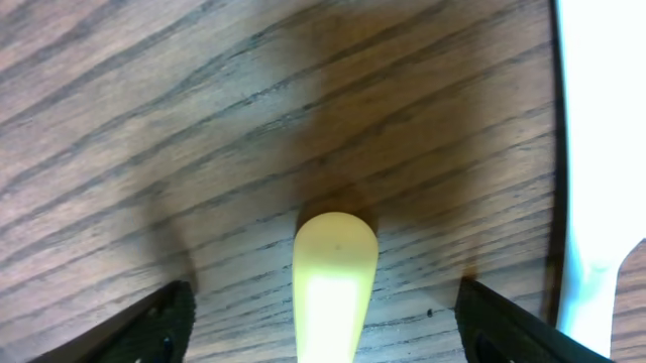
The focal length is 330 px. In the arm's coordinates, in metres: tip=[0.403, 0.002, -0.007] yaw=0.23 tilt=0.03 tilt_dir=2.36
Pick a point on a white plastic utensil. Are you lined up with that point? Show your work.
White plastic utensil: pixel (596, 151)
Spot straight below the gripper: (319, 300)
Offset right in the picture ≈ 0.064 m
Offset up in the picture ≈ 0.047 m
Picture right, in the arm's axes = (cos(yaw), sin(yaw)) = (cos(0.23), sin(0.23)) = (0.974, 0.228)
Picture up, in the arm's axes = (-sin(yaw), cos(yaw)) = (-0.228, 0.974)
Move = offset right × picture right + offset up × picture up = 0.064 × (0.974, 0.228) + 0.047 × (-0.228, 0.974) = (0.052, 0.060) m
New position = tip + move = (0.403, 0.002) + (0.052, 0.060) = (0.455, 0.062) m
Length of the move = √(0.052² + 0.060²) = 0.079 m
Lined up (within 0.02 m)? 0.079 ≥ 0.02, so no
